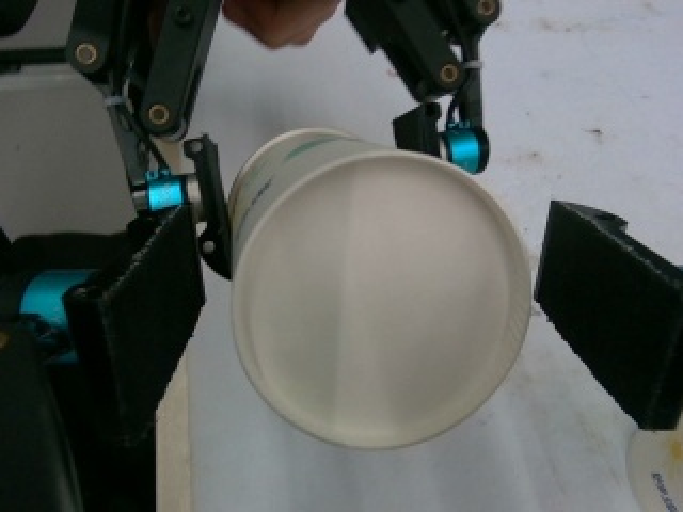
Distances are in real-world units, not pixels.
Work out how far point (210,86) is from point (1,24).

137 mm

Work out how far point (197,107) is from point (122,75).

184 mm

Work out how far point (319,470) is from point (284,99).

222 mm

